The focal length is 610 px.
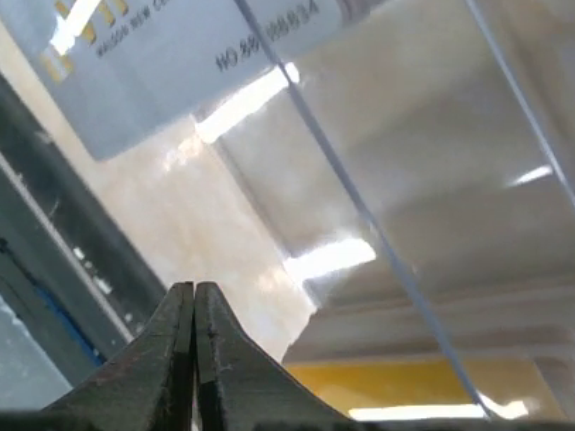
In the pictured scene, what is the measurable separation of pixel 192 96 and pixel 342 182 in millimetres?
55

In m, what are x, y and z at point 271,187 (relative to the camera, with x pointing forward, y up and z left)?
(0.190, 0.009, 0.005)

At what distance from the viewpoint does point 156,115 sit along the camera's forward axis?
13.4 centimetres

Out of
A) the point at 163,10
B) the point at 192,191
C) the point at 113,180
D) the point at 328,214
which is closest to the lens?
the point at 163,10

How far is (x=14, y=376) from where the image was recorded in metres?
0.43

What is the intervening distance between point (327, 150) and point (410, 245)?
0.04 metres

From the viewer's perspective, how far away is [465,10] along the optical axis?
0.13 metres

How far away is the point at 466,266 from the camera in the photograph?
0.548ft

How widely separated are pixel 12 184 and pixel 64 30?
0.17 meters

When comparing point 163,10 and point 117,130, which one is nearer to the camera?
point 163,10

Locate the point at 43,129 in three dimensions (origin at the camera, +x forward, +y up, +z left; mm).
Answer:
(243, 36, 102)

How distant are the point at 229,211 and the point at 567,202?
0.10 m

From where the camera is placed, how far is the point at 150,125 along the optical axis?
0.14 meters

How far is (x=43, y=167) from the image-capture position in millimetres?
260

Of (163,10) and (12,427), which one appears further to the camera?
(163,10)

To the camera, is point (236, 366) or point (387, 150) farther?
point (387, 150)

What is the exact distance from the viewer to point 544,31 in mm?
126

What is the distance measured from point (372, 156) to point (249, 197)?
5.0cm

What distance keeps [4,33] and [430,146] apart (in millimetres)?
167

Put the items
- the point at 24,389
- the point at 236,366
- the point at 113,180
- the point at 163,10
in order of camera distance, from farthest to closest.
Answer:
the point at 24,389, the point at 113,180, the point at 163,10, the point at 236,366

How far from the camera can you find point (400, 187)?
164 millimetres

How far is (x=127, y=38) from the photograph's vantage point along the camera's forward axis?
12.5cm

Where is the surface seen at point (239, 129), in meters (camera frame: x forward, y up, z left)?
(0.184, 0.026, 0.015)
